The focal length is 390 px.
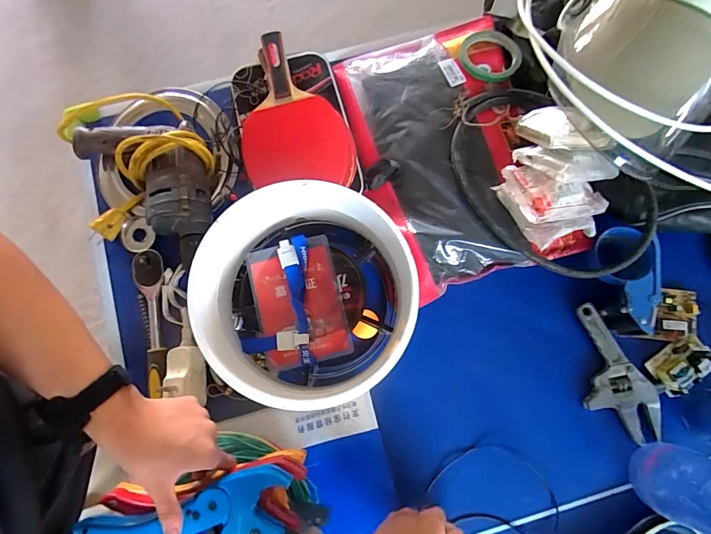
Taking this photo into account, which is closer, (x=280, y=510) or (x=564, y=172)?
(x=280, y=510)

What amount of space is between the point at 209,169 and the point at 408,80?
13.14 inches

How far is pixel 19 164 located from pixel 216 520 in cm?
178.8

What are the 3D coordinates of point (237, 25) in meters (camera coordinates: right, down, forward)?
(-0.484, -0.990, 1.610)

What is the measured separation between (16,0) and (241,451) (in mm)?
2181

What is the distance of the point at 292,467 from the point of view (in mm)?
450

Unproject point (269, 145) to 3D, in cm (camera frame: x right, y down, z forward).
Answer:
(-13.3, -18.7, 60.5)

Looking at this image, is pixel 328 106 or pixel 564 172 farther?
pixel 328 106

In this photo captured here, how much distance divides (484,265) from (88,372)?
1.599 ft

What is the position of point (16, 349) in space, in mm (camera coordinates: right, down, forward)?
(-303, 74, 351)

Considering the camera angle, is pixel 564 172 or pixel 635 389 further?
pixel 635 389

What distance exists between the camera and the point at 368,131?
24.16 inches

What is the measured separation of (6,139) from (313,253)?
1.83 metres

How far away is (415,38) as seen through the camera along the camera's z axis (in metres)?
0.65

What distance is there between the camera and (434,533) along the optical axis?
17.30 inches

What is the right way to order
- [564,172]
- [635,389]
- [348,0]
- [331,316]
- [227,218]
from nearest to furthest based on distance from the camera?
[227,218]
[331,316]
[564,172]
[635,389]
[348,0]

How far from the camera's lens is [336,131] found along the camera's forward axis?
567mm

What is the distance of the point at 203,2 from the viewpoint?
5.261 ft

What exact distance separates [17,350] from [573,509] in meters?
0.67

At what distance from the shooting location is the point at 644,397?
54.4cm

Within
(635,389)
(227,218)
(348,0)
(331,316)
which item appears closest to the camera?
(227,218)

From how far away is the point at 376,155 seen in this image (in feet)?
1.98

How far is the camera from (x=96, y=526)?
1.362ft
